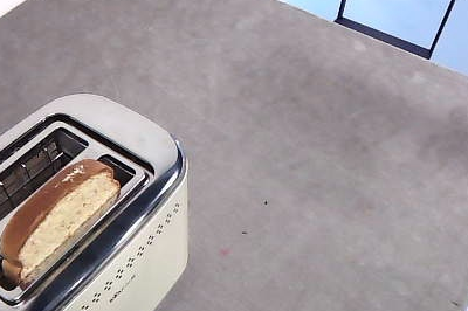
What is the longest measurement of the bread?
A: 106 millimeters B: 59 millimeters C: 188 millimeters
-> A
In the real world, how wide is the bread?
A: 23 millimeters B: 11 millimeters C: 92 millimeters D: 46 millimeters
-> D
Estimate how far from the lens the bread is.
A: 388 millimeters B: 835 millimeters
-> A
